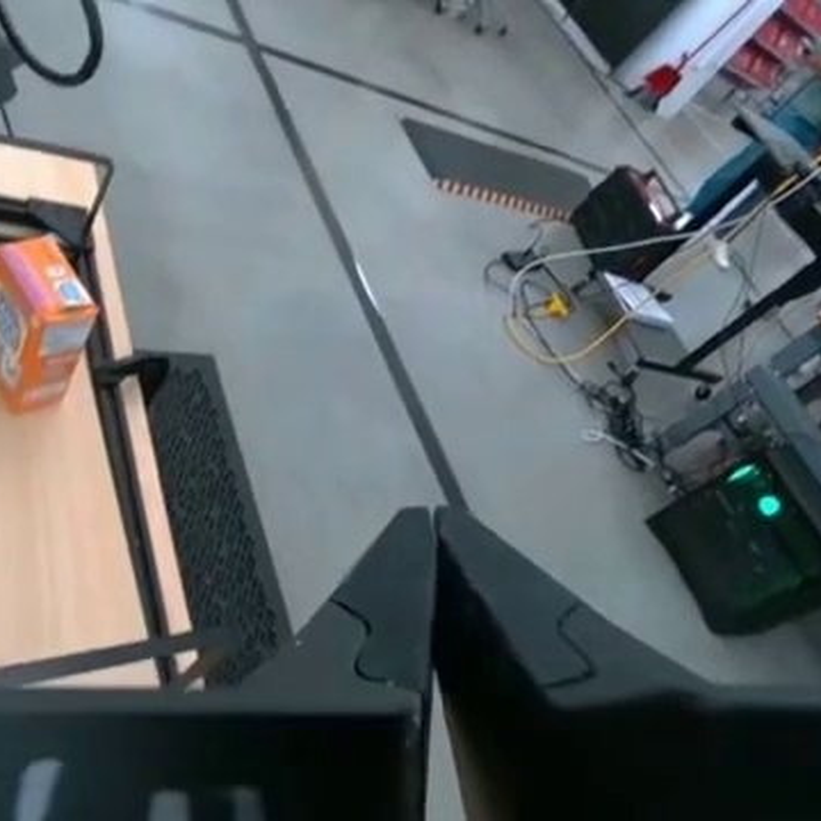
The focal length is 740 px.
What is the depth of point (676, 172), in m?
5.18
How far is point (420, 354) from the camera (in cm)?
245.8
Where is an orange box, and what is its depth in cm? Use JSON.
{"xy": [39, 311], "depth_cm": 50.9}
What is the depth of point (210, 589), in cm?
93.7
